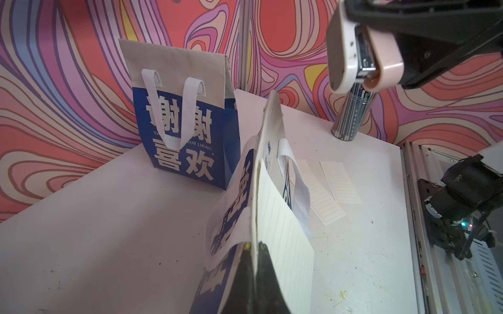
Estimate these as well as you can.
As the crow flies, the lined white receipt @ (341, 186) to the bag @ (186, 111) is 41.7 cm.
The breadth of the bag @ (186, 111) is about 20.8 cm.
Measured along its longest side, the lined white receipt @ (341, 186) is about 13.0 cm.
